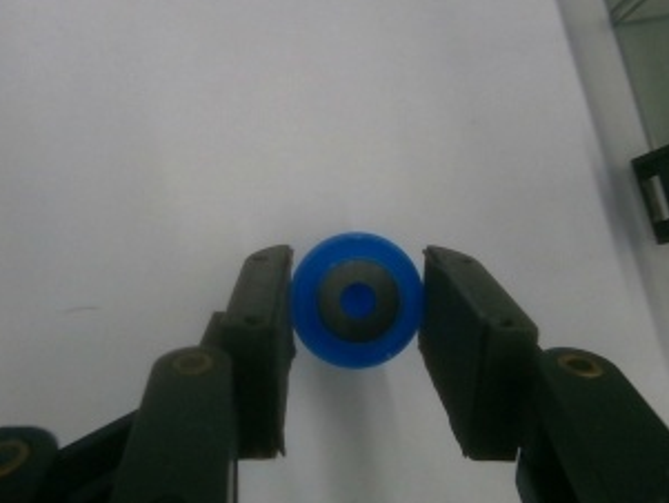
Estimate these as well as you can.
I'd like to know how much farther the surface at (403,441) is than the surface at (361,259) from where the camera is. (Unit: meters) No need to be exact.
0.05 m
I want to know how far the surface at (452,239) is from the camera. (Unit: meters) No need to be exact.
0.14 m
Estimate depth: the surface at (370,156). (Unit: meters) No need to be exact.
0.14 m
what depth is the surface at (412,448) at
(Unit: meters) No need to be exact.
0.13 m
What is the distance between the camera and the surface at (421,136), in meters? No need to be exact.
0.14 m
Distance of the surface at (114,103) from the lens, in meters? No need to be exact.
0.13 m
